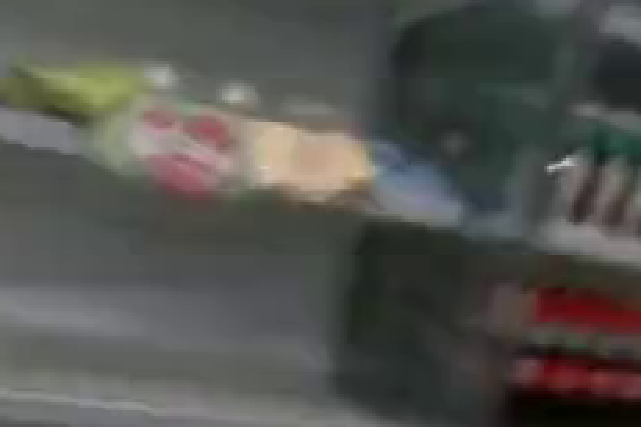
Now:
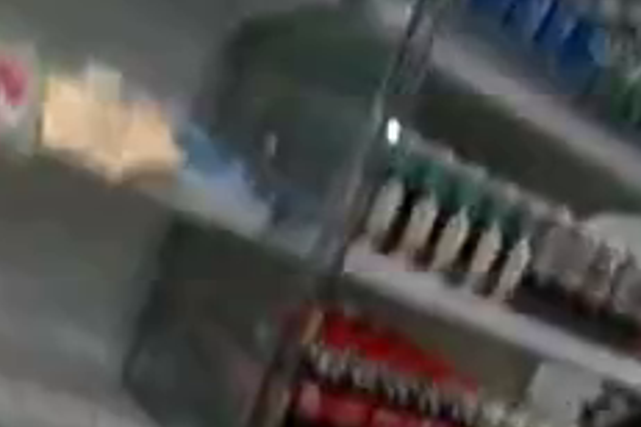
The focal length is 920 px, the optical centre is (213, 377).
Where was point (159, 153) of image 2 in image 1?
[358, 172]
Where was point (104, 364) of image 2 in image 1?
[321, 369]
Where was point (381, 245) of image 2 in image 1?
[574, 214]
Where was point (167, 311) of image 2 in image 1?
[374, 311]
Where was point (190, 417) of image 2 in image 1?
[413, 406]
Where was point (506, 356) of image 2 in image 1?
out of view
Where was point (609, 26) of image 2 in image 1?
out of view
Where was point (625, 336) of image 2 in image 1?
out of view
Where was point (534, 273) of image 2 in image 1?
out of view
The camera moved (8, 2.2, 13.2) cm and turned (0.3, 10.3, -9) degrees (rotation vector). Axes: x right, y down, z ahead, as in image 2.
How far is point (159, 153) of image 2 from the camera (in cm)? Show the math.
Same point in image 1: (358, 172)
Lens distortion: small
Without the rotation = (358, 172) rotated by (-0.3, -10.3, 9) degrees = (221, 192)
Disparity in x = 221 - 159 = 62 px
Pixels from centre = 221 - 213 = 8 px
Depth = (focal length * move right - pixels from centre * move ahead) / disparity = (920 * 8 - 8 * 13.2) / 62 = (7360 - 105.6) / 62 = 7254.4 / 62 = 117.0 cm
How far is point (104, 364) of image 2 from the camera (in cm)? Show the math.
Same point in image 1: (321, 369)
Lens distortion: small
Without the rotation = (321, 369) rotated by (-0.3, -10.3, 9) degrees = (155, 378)
Disparity in x = 155 - 104 = 51 px
Pixels from centre = 155 - 213 = -58 px
Depth = (focal length * move right - pixels from centre * move ahead) / disparity = (920 * 8 - (-58) * 13.2) / 51 = (7360 - (-765.6)) / 51 = 8125.6 / 51 = 159.3 cm
